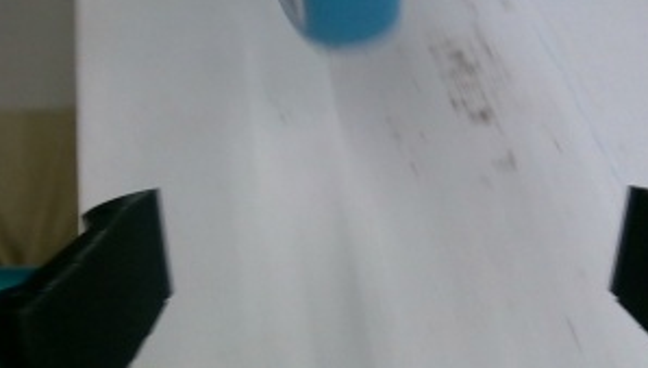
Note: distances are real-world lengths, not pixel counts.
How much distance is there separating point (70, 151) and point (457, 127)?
0.33 meters

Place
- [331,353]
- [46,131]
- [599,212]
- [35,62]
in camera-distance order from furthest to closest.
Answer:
[35,62] > [46,131] > [599,212] > [331,353]

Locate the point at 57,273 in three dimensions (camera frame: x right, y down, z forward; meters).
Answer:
(-0.038, 0.013, 0.068)

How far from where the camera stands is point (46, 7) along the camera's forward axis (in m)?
1.14

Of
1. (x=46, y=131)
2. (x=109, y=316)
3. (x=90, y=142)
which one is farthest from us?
(x=46, y=131)

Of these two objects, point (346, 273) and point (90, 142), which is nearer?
point (346, 273)

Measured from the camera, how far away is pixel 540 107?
28.2 cm

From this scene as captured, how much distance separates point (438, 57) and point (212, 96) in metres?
0.14

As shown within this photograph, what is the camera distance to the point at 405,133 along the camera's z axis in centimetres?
27.7

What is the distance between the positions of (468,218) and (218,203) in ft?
0.45

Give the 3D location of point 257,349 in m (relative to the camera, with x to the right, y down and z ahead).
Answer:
(-0.032, 0.080, 0.231)

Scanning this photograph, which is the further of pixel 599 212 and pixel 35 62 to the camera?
pixel 35 62

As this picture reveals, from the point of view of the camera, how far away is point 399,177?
0.27 m

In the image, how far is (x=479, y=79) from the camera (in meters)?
0.29

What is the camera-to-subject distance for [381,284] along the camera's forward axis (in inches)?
9.54

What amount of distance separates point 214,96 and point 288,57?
0.05 m

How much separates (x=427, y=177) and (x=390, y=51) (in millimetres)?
90

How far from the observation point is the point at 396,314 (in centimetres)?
23.6

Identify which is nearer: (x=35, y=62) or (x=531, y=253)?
(x=531, y=253)

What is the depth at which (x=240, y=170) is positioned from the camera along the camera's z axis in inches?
10.63

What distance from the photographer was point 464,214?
25.6cm

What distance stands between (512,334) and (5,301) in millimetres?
224

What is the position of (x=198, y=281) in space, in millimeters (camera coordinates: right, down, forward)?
(-64, 50, 245)
